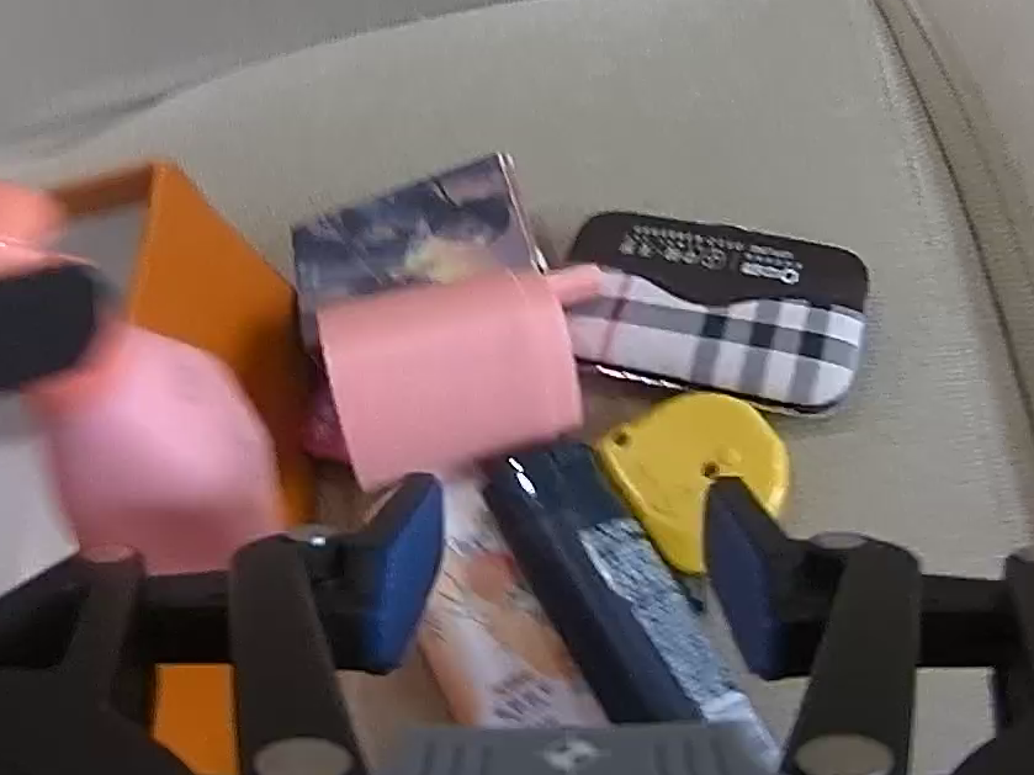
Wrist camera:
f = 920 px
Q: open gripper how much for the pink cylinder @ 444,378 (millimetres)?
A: Just about 73 millimetres.
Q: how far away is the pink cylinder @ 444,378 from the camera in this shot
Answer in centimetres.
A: Somewhere near 27.1 centimetres.
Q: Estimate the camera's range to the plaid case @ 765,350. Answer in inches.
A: I'd estimate 11.5 inches.
